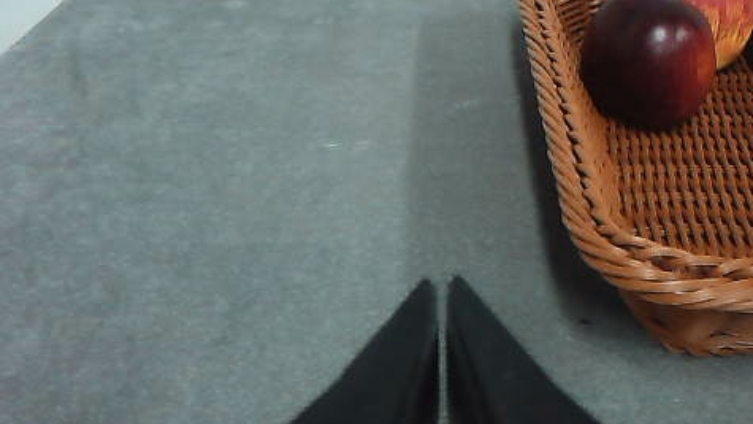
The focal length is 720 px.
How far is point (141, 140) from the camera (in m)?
0.376
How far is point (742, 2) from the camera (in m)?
0.365
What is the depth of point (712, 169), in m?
0.326
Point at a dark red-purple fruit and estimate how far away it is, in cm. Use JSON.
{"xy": [647, 65], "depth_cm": 32.5}
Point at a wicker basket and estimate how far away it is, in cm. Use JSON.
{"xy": [739, 235], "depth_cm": 29.0}
